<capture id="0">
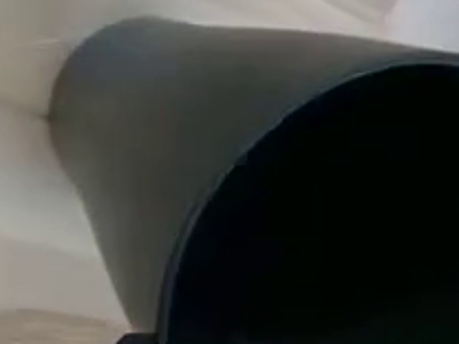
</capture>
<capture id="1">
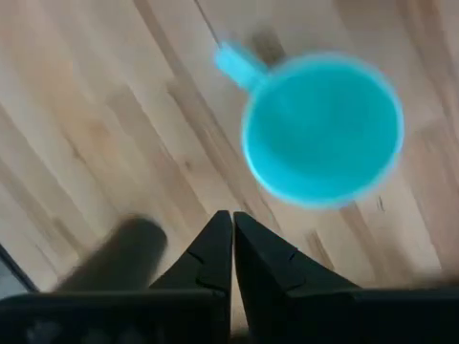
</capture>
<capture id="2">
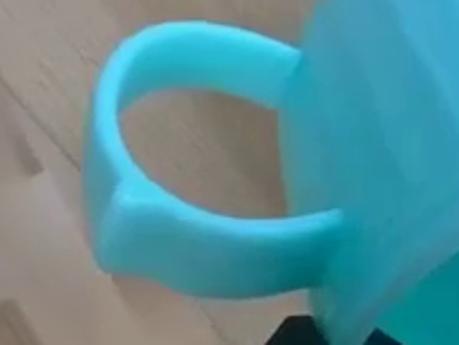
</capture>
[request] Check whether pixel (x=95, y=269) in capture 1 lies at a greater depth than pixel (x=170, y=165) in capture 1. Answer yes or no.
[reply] no
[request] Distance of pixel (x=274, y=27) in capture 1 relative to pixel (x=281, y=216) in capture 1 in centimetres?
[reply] 16.7
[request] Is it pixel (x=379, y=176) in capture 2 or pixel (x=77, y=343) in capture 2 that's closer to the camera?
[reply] pixel (x=379, y=176) in capture 2
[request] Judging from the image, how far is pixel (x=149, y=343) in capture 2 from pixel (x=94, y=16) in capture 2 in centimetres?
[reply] 15.4
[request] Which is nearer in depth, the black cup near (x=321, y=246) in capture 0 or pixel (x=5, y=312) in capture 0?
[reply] black cup near (x=321, y=246) in capture 0
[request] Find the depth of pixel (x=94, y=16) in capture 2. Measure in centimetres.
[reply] 33.6
